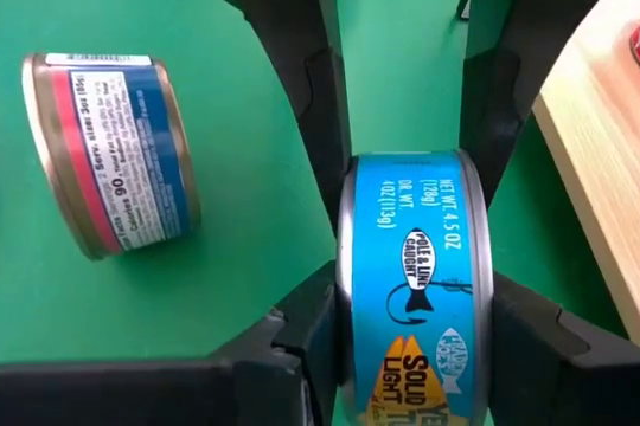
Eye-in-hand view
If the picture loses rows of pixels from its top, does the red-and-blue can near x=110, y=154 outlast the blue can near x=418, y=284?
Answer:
no
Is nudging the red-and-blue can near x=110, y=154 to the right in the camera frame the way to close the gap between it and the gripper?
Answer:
yes
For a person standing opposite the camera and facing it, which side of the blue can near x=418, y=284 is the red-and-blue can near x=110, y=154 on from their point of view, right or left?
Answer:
right
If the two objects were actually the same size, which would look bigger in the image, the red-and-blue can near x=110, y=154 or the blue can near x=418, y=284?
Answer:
the blue can
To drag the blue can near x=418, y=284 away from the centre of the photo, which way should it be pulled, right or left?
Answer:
right
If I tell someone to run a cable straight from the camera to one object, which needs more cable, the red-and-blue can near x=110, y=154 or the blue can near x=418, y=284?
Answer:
the red-and-blue can
